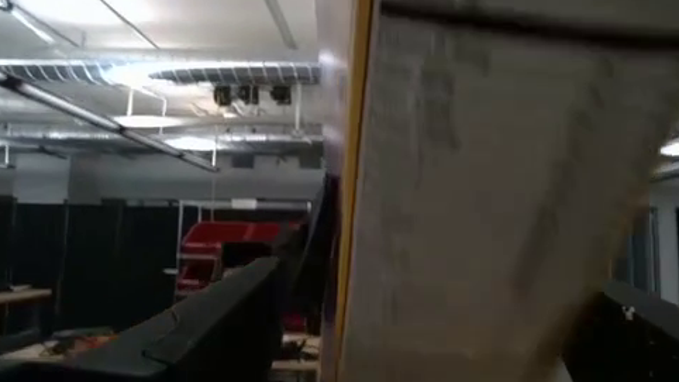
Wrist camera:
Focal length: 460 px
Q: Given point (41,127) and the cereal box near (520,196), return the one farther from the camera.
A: Point (41,127) lies farther out.
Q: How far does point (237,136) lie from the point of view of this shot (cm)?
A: 474.8 cm from the camera.
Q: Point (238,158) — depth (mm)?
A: Roughly 5031 mm from the viewpoint.
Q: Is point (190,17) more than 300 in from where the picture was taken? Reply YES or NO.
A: NO
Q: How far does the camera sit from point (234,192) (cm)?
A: About 490.7 cm.
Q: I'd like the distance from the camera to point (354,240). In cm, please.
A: Point (354,240) sits about 7.5 cm away.
